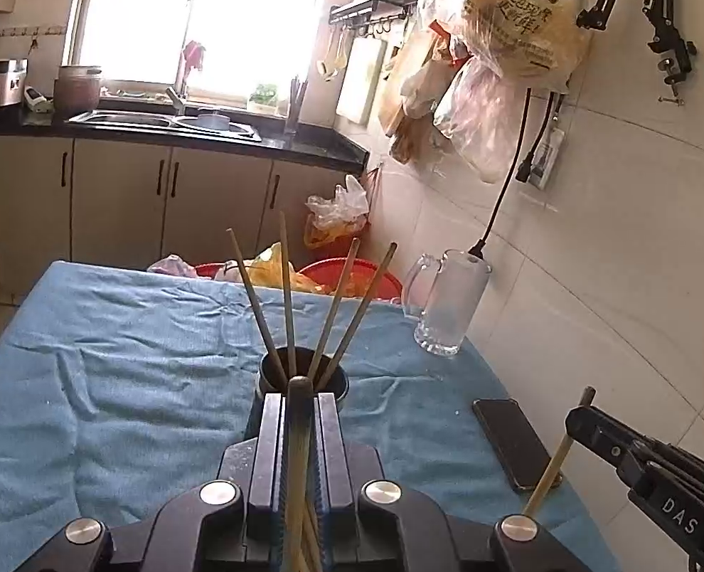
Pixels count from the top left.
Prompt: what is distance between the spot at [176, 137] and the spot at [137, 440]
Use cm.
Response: About 128.9 cm.

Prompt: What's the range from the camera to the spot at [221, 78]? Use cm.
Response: About 188.3 cm.

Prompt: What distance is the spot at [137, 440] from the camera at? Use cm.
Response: About 36.8 cm.

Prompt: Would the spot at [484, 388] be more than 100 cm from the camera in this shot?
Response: Nope.

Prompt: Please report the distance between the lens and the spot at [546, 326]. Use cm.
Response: About 72.9 cm.

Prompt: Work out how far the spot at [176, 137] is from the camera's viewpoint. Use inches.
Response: About 54.7 in.

